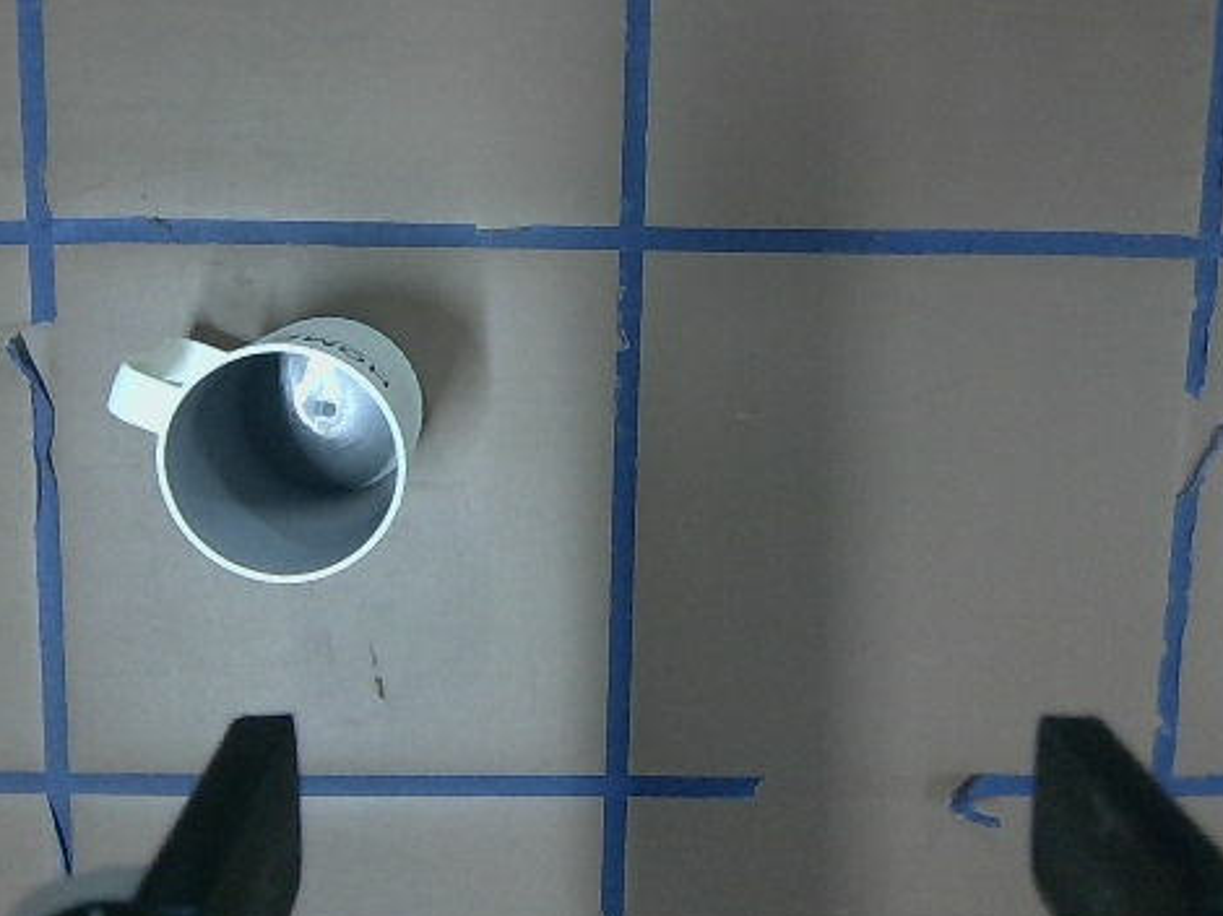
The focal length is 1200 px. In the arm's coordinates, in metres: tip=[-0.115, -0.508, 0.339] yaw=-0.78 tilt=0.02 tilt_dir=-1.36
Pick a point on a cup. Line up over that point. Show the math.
Cup: pixel (284, 459)
Spot straight below the gripper: (577, 351)
Gap right in the image ~ -0.123 m
Gap up in the image ~ -0.045 m
Image right, in the arm's axes = (cos(yaw), sin(yaw)) = (cos(-0.78), sin(-0.78)) = (0.711, -0.703)
Image up, in the arm's axes = (-sin(yaw), cos(yaw)) = (0.703, 0.711)
Move = gap right * image right + gap up * image up = -0.123 * (0.711, -0.703) + (-0.045) * (0.703, 0.711) = (-0.119, 0.054) m
Goal = tip + move = (-0.115, -0.508) + (-0.119, 0.054) = (-0.234, -0.454) m
Distance to move = sqrt((-0.119)**2 + 0.054**2) = 0.131 m
Lined up before the move (within 0.02 m)? 0.131 >= 0.02, so no
